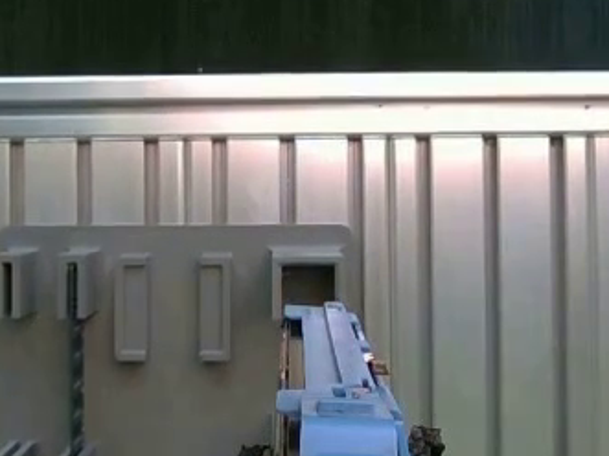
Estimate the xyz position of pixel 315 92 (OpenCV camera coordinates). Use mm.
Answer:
(6, -79, 421)

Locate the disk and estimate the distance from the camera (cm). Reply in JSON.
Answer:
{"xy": [337, 412], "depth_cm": 14.4}

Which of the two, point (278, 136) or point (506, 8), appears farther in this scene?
point (506, 8)

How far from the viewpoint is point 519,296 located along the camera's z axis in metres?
0.43

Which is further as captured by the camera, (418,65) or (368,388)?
(418,65)

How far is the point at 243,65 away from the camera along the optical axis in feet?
4.01

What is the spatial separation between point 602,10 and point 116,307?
1.12 metres

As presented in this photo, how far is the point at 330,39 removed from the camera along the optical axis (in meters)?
1.23

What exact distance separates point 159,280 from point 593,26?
1.07 metres

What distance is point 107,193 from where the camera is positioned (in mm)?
421

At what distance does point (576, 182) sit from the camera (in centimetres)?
42.9

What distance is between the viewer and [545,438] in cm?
43.9

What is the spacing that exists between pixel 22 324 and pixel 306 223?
17.2 cm

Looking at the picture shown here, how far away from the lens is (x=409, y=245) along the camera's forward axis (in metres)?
0.43

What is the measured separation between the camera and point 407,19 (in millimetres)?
1226

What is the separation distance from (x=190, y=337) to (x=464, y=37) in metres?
0.96

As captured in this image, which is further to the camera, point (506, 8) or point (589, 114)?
point (506, 8)

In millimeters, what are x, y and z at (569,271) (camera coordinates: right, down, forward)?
(156, 25, 433)

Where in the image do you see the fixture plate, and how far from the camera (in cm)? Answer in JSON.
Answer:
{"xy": [172, 357], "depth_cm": 41.8}
